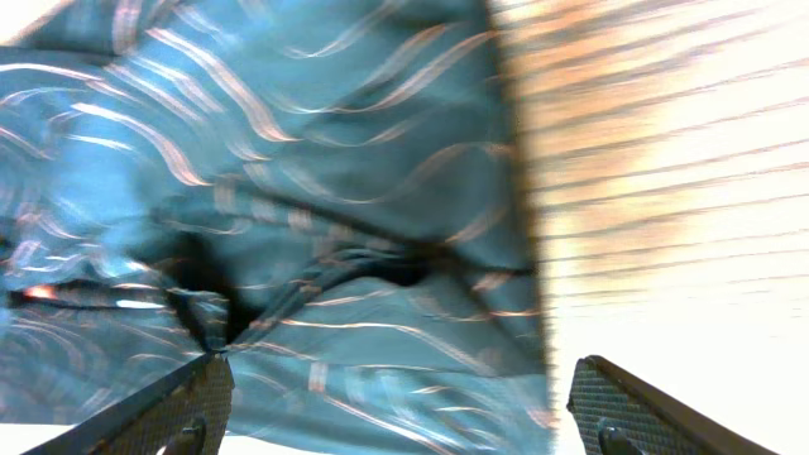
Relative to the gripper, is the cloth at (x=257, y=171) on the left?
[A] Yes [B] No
[A] Yes

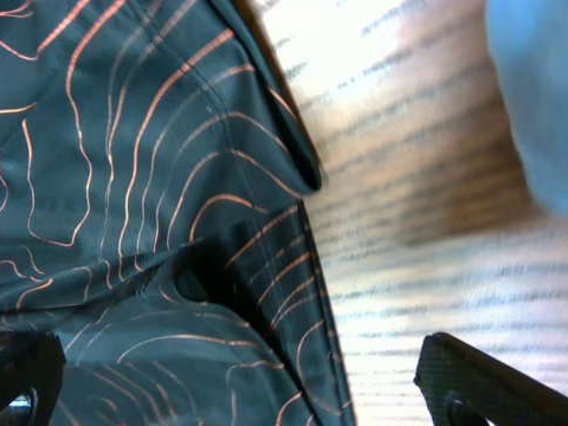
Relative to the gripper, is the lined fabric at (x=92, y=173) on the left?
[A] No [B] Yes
[B] Yes

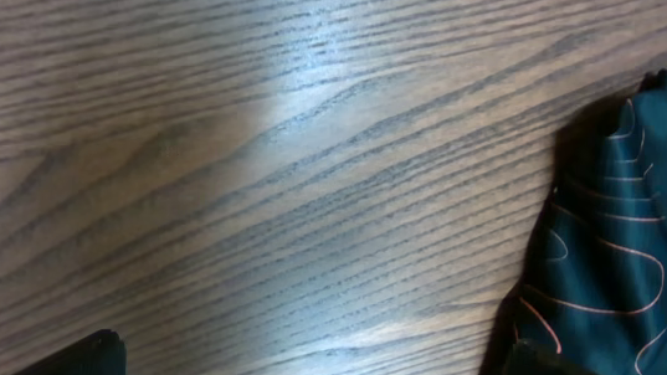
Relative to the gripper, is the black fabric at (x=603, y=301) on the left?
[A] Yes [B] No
[B] No

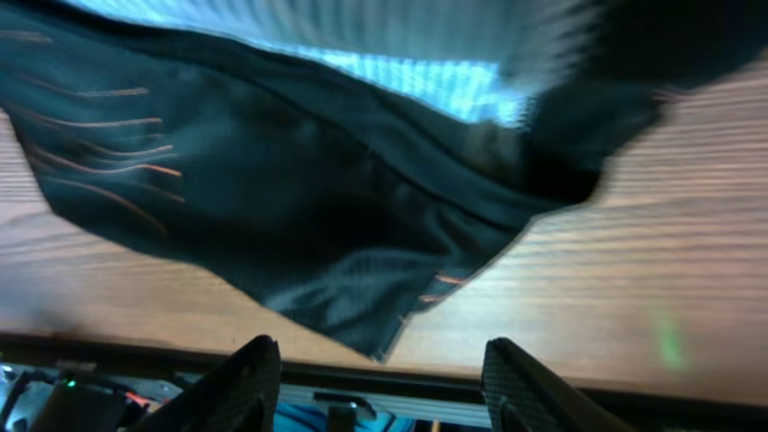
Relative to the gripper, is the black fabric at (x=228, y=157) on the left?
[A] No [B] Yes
[B] Yes

